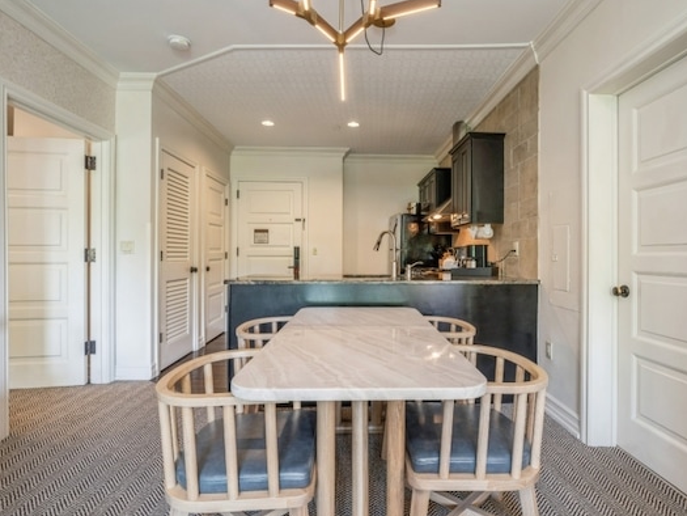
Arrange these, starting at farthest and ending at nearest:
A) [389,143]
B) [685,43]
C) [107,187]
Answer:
1. [389,143]
2. [107,187]
3. [685,43]

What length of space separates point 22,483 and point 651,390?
302cm

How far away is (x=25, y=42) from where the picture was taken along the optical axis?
2.47 meters

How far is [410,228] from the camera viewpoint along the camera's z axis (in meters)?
5.22

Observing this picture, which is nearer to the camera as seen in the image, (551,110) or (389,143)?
(551,110)

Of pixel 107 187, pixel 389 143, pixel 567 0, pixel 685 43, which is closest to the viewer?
pixel 685 43

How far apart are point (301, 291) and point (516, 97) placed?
2.31m

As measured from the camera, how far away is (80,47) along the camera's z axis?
112 inches

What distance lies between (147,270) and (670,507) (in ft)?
12.0

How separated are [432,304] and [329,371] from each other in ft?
5.70

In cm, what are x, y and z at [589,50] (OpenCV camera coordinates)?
(138, -116, 204)

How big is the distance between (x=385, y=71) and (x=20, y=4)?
7.63ft

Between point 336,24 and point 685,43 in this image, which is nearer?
point 685,43

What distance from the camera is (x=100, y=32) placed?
2.69m

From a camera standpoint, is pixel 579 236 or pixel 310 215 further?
pixel 310 215

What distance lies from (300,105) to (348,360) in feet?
10.5

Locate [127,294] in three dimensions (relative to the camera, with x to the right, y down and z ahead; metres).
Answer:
(-1.80, 0.30, 3.34)

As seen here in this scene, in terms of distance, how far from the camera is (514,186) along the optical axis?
3.03 metres

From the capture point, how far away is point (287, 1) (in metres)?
1.53

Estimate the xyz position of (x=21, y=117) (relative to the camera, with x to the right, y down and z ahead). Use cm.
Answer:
(-268, -118, 339)

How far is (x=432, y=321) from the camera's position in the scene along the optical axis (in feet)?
7.76

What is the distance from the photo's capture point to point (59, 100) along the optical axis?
273 cm

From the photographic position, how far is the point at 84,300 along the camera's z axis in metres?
3.17
